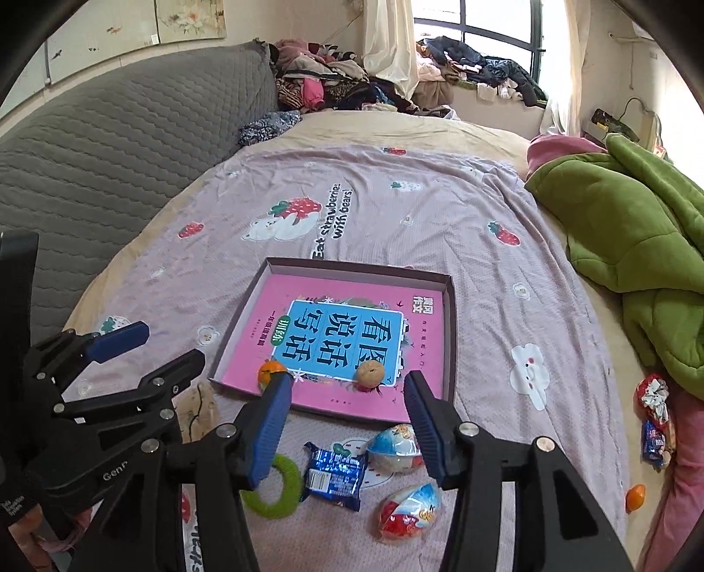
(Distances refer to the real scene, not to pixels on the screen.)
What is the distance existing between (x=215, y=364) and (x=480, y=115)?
9.207 feet

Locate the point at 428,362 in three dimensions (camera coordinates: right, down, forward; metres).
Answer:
(0.097, 0.095, 0.324)

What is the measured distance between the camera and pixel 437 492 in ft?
0.692

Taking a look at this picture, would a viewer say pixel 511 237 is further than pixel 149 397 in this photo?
Yes

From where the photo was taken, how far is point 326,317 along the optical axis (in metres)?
0.381

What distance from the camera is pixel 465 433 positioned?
0.239 feet

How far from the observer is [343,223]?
0.527m

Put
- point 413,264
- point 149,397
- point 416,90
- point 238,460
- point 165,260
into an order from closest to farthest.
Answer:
point 238,460
point 149,397
point 413,264
point 165,260
point 416,90

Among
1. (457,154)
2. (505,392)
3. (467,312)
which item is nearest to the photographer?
(505,392)

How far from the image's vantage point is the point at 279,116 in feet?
3.859

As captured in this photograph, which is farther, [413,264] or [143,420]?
[413,264]

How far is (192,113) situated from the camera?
30.54 inches

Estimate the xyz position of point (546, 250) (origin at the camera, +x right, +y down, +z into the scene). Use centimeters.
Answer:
(38.6, -7.8, 43.3)

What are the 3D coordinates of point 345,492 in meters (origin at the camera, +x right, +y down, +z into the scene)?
(-0.006, 0.197, 0.205)

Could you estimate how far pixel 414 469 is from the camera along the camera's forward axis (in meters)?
0.235

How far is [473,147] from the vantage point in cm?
90.2

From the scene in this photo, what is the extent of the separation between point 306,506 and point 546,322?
0.421 m

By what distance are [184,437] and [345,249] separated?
0.388 metres

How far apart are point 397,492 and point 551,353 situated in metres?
0.291

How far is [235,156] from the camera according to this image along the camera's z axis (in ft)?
2.939

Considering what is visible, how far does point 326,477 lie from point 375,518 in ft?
0.232

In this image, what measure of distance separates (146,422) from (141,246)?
68.8cm

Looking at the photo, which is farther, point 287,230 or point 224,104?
point 224,104
